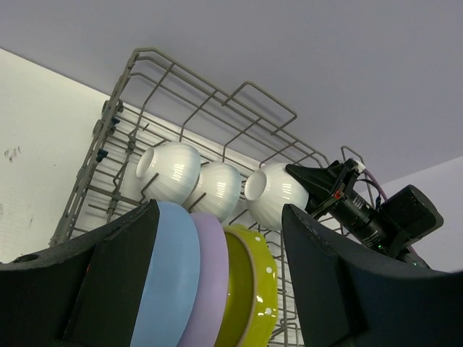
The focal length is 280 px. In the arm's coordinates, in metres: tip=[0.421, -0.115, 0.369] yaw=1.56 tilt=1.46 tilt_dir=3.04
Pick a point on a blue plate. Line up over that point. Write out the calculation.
Blue plate: pixel (172, 276)
Where the gripper would land: (67, 290)
Error right in the image ≈ 0.047 m
Error up in the image ≈ -0.006 m (measured parallel to the ground, though from here the point appears above the landing spot)
Image right, in the arm's axes = (cos(yaw), sin(yaw)) = (cos(1.56), sin(1.56)) = (0.011, 1.000)
Image up, in the arm's axes = (-sin(yaw), cos(yaw)) = (-1.000, 0.011)
Move = error right × image right + error up × image up = 0.047 × (0.011, 1.000) + (-0.006) × (-1.000, 0.011) = (0.007, 0.047) m
New position = tip + move = (0.421, -0.115) + (0.007, 0.047) = (0.428, -0.068) m
Distance to move = √(0.007² + 0.047²) = 0.048 m
Lined up already (within 0.02 m)? 0.048 ≥ 0.02, so no
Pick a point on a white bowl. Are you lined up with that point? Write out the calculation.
White bowl: pixel (270, 188)
Where the gripper would land: (67, 290)
Error right in the image ≈ 0.206 m
Error up in the image ≈ 0.150 m
Image right, in the arm's axes = (cos(yaw), sin(yaw)) = (cos(1.56), sin(1.56)) = (0.011, 1.000)
Image up, in the arm's axes = (-sin(yaw), cos(yaw)) = (-1.000, 0.011)
Move = error right × image right + error up × image up = 0.206 × (0.011, 1.000) + 0.150 × (-1.000, 0.011) = (-0.148, 0.208) m
New position = tip + move = (0.421, -0.115) + (-0.148, 0.208) = (0.273, 0.093) m
Distance to move = √((-0.148)² + 0.208²) = 0.255 m
Lined up (within 0.02 m)? 0.255 ≥ 0.02, so no
